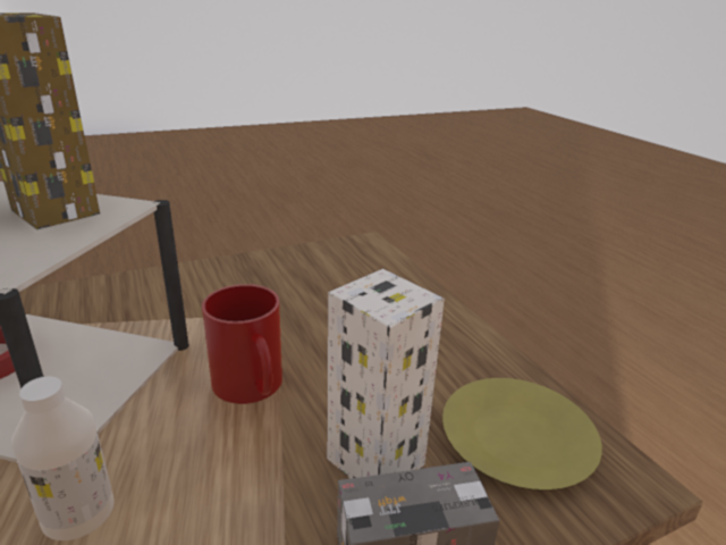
### Work out whether pixel (535,260) or the box located at (380,374) is the more distant one.
Probably pixel (535,260).

### Work out how far the box located at (380,374) is from the bottle located at (61,461).
26.8 cm or so.

### What's the depth of the mug located at (243,343) in this frame?
Somewhere near 60.3 cm.

### From the camera, how far is the bottle located at (61,461)?
Somewhere near 44.2 cm.

